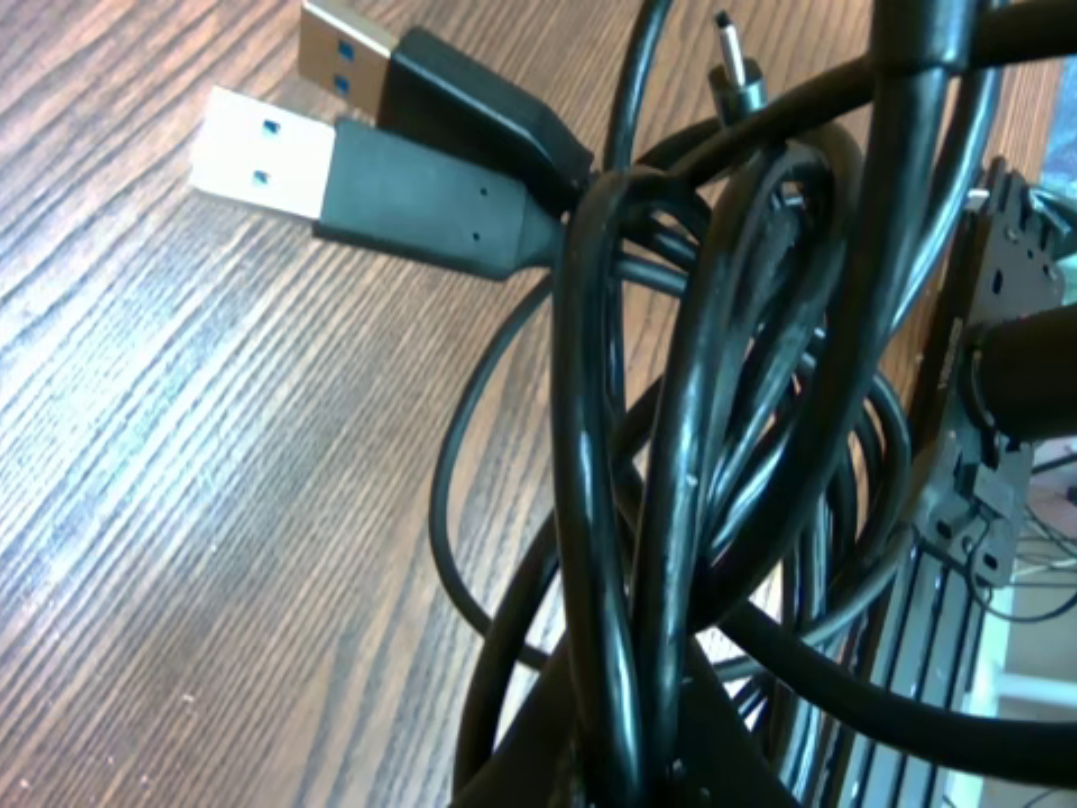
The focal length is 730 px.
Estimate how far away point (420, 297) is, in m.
0.264
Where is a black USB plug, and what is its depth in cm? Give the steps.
Location: (400, 200)
Edge pixels: (364, 245), (391, 136)
Apparent size = √((391 − 364)² + (245 − 136)²) = 112 px
Actual size ≈ 1.4 cm
Depth = focal length × actual size / apparent size = 730 × 1.4 / 112 = 9.1 cm
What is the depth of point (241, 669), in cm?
21.7
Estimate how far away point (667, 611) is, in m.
0.073
